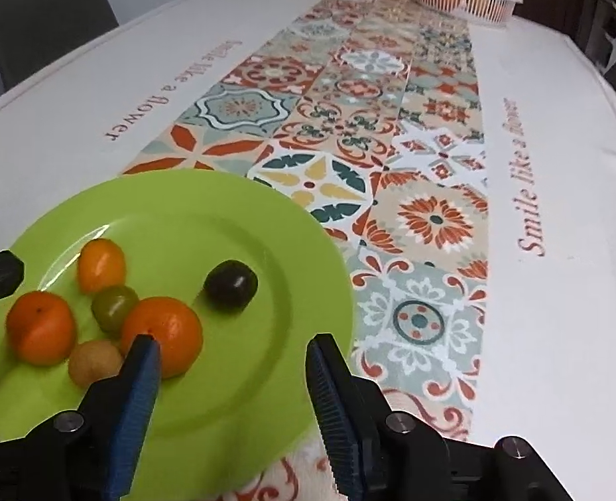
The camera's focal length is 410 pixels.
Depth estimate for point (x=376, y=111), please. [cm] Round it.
39

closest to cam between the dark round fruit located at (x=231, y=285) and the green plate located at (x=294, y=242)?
dark round fruit

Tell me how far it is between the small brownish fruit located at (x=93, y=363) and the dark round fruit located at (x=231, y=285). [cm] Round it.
8

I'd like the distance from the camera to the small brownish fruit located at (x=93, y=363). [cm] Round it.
17

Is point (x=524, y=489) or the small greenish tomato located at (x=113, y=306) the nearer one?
point (x=524, y=489)

